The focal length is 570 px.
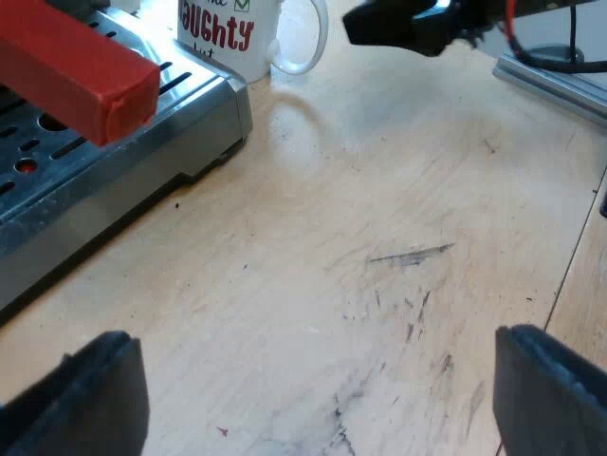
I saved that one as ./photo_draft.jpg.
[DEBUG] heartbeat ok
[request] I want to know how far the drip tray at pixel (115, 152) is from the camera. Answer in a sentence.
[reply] From where the picture was taken, the drip tray at pixel (115, 152) is about 31.5 centimeters away.
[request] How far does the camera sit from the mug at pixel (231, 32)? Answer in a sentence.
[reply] The estimated depth of the mug at pixel (231, 32) from the camera is 43.5 centimeters.
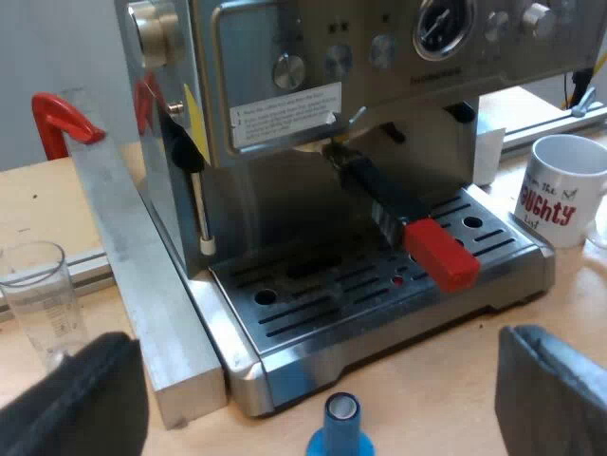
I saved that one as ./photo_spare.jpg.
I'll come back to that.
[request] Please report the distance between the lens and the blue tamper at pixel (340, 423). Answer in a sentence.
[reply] From the viewpoint of this photo, the blue tamper at pixel (340, 423) is 37.3 centimeters away.
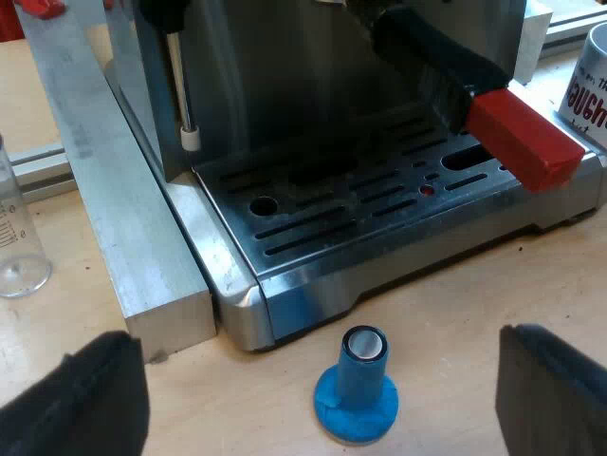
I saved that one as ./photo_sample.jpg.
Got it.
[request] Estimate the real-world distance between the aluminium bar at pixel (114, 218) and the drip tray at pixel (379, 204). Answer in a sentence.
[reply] A string stretched from the aluminium bar at pixel (114, 218) to the drip tray at pixel (379, 204) would measure 17.7 centimeters.
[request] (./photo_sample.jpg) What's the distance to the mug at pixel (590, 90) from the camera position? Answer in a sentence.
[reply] Seen from the camera, the mug at pixel (590, 90) lies at a depth of 48.6 centimeters.
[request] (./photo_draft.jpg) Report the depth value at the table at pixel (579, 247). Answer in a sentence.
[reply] The estimated depth of the table at pixel (579, 247) from the camera is 42.2 centimeters.
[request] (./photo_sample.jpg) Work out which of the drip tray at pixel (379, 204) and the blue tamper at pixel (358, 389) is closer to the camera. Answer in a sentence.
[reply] From the camera's viewpoint, the closer of the drip tray at pixel (379, 204) and the blue tamper at pixel (358, 389) is the blue tamper.
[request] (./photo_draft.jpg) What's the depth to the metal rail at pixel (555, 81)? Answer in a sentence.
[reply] The metal rail at pixel (555, 81) sits 56.0 centimeters from the camera.
